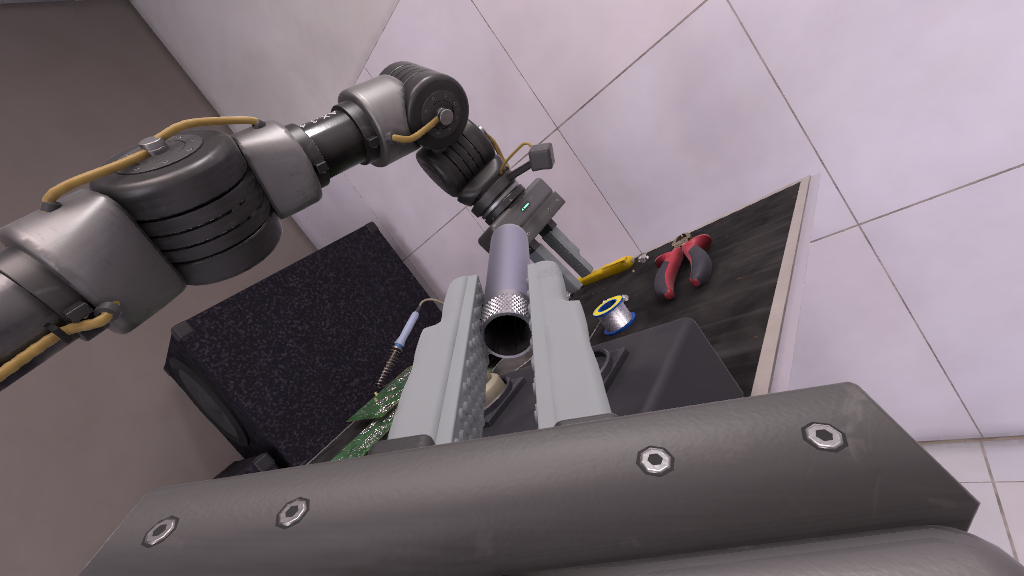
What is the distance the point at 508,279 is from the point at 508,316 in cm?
1.6

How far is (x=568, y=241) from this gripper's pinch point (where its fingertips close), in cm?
41.1

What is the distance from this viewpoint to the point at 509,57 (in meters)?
1.02

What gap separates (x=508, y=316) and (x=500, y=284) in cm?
1.6

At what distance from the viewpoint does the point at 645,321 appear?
1.443ft

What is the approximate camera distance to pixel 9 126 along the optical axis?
1456 millimetres

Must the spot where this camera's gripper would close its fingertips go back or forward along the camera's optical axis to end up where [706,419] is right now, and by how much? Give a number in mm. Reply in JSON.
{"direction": "back", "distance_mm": 93}

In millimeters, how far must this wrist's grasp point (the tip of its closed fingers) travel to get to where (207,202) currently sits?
286

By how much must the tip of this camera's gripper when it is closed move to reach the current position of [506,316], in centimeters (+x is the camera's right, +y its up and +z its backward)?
(-0.1, -0.8, -0.1)

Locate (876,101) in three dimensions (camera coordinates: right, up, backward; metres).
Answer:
(0.603, 0.309, -0.722)

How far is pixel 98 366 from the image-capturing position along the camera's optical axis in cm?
139.6

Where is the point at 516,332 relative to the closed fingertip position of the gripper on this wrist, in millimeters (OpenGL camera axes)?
(3, -13, 9)

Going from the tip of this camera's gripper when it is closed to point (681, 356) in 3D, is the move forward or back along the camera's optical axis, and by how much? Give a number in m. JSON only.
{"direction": "forward", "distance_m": 0.069}

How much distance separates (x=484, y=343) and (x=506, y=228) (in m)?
0.07

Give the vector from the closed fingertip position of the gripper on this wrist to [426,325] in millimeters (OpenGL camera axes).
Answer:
(-292, -127, -1343)

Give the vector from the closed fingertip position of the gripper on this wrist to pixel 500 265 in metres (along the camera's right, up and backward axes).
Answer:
(-0.003, 0.010, -0.002)

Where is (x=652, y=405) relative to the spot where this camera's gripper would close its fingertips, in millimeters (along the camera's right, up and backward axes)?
(64, -51, -42)

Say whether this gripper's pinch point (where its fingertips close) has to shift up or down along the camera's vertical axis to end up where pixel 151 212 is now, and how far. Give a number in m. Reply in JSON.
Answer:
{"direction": "up", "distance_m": 0.055}

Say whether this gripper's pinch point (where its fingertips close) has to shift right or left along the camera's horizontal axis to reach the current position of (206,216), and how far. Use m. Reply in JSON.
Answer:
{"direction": "left", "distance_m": 0.224}

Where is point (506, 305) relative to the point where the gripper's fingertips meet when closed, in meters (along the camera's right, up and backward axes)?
(0.000, -0.003, 0.023)
